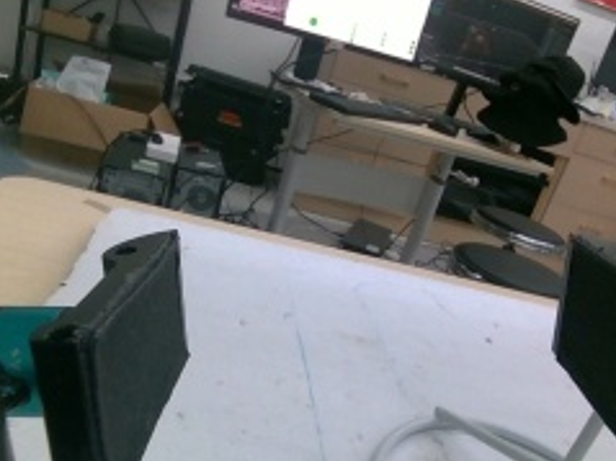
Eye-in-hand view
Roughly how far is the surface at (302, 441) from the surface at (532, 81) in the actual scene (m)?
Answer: ~1.676 m.
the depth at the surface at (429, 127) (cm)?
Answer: ~180.2 cm.
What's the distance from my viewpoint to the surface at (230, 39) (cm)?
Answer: ~312.8 cm.
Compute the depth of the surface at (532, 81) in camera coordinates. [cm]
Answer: ~167.5 cm.
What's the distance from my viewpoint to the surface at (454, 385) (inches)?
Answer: ~12.7 in.
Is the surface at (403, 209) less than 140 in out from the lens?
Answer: Yes.
